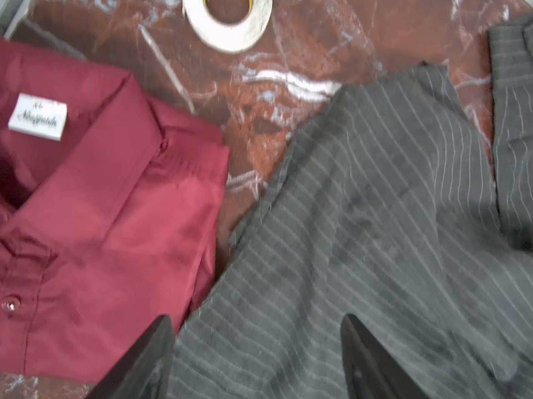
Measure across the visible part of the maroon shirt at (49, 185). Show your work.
Actual span ≈ 24.0 cm
Opposite edges: (29, 374), (63, 57)
Apparent span = √((63 − 29)² + (374 − 57)²) = 319 px
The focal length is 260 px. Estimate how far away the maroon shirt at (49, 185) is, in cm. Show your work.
Distance = focal length × actual span ÷ apparent span = 260 × 24.0 ÷ 319 = 19.6 cm
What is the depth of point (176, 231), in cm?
20.6
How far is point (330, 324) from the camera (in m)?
0.25
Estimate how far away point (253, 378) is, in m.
0.24
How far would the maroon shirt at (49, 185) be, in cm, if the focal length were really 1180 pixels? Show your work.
Distance = focal length × actual span ÷ apparent span = 1180 × 24.0 ÷ 319 = 88.8 cm
